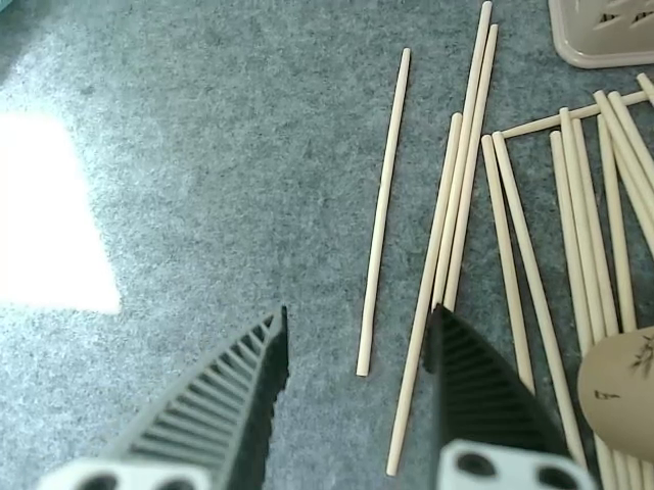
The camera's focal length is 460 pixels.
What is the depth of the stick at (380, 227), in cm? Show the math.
Physical size ≈ 19.2 cm
Endpoints: (361, 374), (404, 49)
Apparent size = √((404 - 361)² + (374 - 49)²) = 328 px
Distance = focal length × physical size / apparent size = 460 × 19.2 / 328 = 26.9 cm
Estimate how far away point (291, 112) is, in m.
0.284
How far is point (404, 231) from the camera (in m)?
0.252
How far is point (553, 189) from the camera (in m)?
0.245
